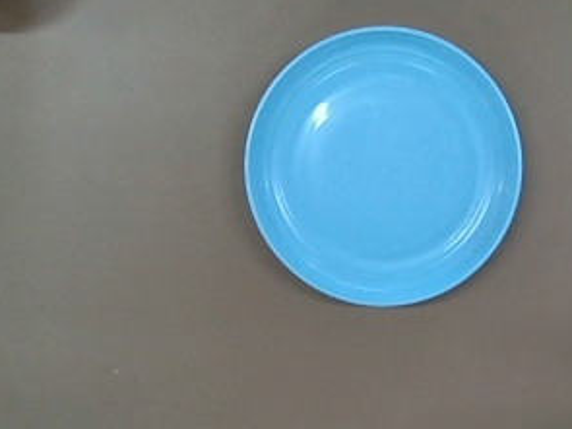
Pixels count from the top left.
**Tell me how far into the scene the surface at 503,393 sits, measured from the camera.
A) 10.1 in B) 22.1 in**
B) 22.1 in

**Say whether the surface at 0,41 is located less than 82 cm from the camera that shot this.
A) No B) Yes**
B) Yes

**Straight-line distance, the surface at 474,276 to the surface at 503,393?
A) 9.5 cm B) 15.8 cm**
A) 9.5 cm

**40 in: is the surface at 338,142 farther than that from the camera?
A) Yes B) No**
B) No

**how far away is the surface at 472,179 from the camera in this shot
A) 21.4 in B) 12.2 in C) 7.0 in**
A) 21.4 in

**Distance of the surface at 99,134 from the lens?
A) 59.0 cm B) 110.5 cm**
A) 59.0 cm

